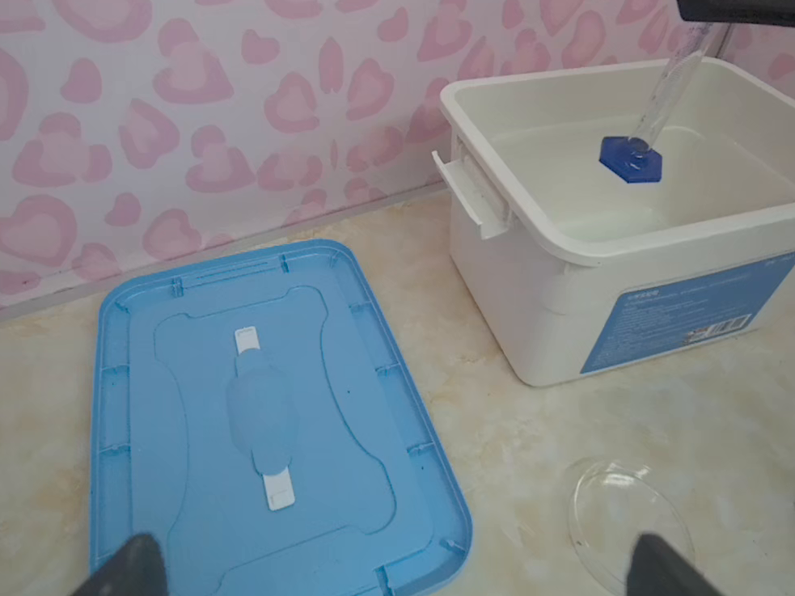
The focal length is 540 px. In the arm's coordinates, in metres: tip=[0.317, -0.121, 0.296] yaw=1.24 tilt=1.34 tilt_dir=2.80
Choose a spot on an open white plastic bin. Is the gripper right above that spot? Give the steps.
Open white plastic bin: pixel (542, 309)
Spot straight below the gripper: below the picture
Error right in the picture ≈ 0.127 m
Error up in the picture ≈ 0.245 m
Picture right, in the arm's axes = (cos(yaw), sin(yaw)) = (cos(1.24), sin(1.24)) = (0.325, 0.946)
Picture up, in the arm's axes = (-sin(yaw), cos(yaw)) = (-0.946, 0.325)
Move = error right × picture right + error up × picture up = 0.127 × (0.325, 0.946) + 0.245 × (-0.946, 0.325) = (-0.190, 0.200) m
Target = tip + move = (0.317, -0.121) + (-0.190, 0.200) = (0.127, 0.079) m
Distance to move = √((-0.190)² + 0.200²) = 0.276 m
Lined up (within 0.02 m)? 0.276 ≥ 0.02, so no
